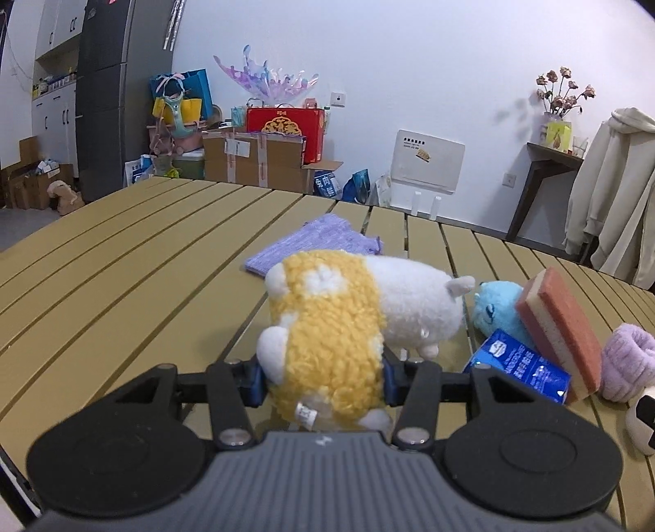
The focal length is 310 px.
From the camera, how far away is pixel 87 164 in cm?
158.0

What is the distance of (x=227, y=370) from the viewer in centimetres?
9.6

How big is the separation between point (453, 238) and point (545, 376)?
306mm

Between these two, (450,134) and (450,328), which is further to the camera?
(450,134)

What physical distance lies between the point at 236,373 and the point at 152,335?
14.3 cm

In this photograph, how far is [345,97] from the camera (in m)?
1.686

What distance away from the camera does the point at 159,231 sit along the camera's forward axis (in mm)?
352

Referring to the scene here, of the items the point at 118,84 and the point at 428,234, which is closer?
the point at 428,234

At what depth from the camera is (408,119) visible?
1680 mm

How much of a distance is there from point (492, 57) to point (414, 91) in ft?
1.964

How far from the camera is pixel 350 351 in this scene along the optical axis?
0.113 meters

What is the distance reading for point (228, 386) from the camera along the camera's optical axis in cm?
8.5

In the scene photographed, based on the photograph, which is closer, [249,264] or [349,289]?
[349,289]

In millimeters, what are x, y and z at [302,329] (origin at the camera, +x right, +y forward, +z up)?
(-9, 117, -22)

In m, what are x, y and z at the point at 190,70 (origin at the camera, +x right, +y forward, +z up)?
(-0.988, 1.707, 1.477)

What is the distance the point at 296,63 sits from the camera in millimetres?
1621

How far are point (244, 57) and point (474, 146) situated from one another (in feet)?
5.341

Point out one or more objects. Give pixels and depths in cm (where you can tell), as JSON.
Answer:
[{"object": "small blue plush", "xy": [498, 309], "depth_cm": 21.6}, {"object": "purple fluffy band", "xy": [626, 362]}, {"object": "purple knitted pouch", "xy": [303, 246]}, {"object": "orange-topped sponge", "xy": [559, 327], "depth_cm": 17.1}, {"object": "blue tissue pack", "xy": [518, 370]}, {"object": "yellow-and-white plush toy", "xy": [348, 323], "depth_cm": 12.2}]
